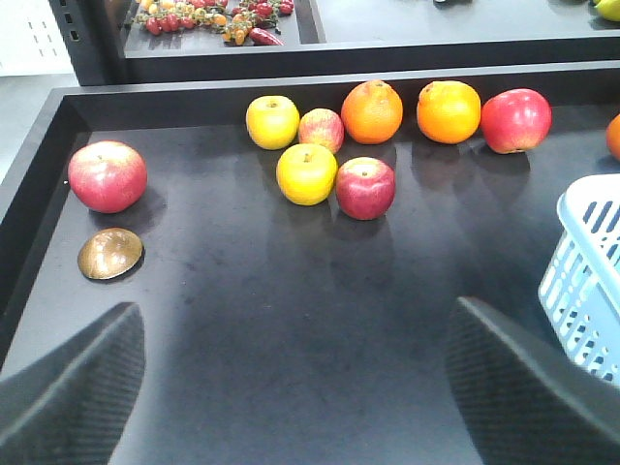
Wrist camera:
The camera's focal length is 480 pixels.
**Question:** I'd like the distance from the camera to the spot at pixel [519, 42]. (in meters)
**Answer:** 0.842 m or so.

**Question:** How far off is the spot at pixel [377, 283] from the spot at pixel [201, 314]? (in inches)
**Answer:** approx 8.0 in

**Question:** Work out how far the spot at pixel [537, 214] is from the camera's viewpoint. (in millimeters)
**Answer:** Its depth is about 638 mm.

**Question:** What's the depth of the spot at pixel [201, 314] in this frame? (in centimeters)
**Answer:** About 52.6 cm.

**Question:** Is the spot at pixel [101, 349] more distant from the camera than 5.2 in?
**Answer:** No.

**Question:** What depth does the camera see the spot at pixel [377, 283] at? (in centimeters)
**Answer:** 55.7 cm or so.

